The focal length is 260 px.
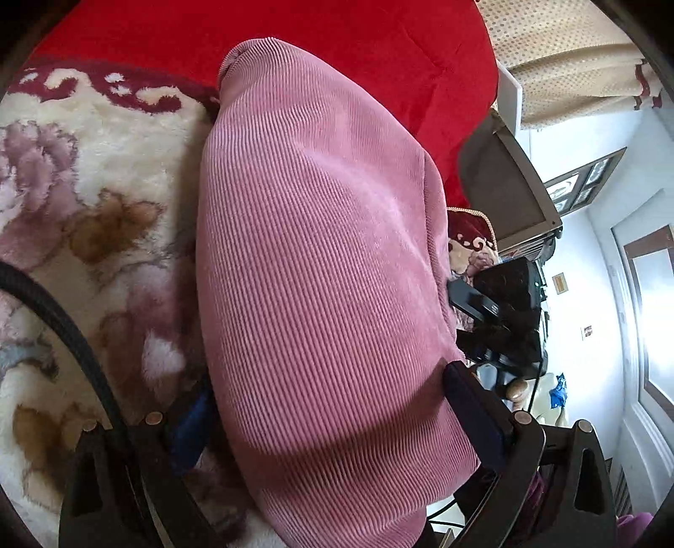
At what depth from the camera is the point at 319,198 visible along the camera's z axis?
9.0 cm

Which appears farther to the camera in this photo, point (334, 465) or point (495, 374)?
point (495, 374)

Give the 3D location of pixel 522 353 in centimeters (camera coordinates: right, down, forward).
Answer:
(15.4, 5.2, 16.8)

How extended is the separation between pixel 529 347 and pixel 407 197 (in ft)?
0.508

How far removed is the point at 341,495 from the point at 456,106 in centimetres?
68.0

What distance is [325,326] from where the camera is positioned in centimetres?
8.1

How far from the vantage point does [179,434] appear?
0.198 feet

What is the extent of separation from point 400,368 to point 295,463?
0.051 m

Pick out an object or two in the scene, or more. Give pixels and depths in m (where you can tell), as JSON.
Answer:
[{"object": "floral plush blanket", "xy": [84, 189]}, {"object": "red cushion", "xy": [337, 50]}, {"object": "black cable", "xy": [63, 320]}, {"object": "grey chair", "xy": [505, 185], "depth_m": 0.744}, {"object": "pink corduroy garment", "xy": [319, 252], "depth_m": 0.085}]

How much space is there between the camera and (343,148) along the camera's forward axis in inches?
4.39

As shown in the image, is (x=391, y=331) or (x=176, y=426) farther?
(x=391, y=331)

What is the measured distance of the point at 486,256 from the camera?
1.902ft

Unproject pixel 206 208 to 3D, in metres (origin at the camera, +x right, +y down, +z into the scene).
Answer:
(-0.050, -0.031, 0.087)

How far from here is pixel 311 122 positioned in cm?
10.1

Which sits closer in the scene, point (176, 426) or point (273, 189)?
point (176, 426)

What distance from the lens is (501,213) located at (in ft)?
2.511

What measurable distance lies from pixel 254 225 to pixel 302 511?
10.5 cm

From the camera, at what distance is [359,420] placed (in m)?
0.079
